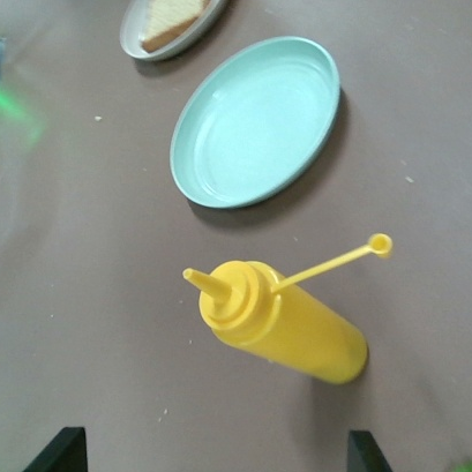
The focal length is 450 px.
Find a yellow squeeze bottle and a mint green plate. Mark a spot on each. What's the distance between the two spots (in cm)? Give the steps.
Yellow squeeze bottle: at (256, 311), depth ≈ 22.0 cm
Mint green plate: at (254, 125), depth ≈ 47.1 cm
Gap in the image plane ≈ 17.7 cm
Depth gap = 47.1 − 22.0 = 25.1 cm
Distance = √(gap in the image plane² + depth gap²) = √(17.7² + 25.1²) = 30.7 cm
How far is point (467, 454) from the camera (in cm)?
27.4
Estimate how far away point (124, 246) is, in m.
0.528
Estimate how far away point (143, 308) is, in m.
0.473
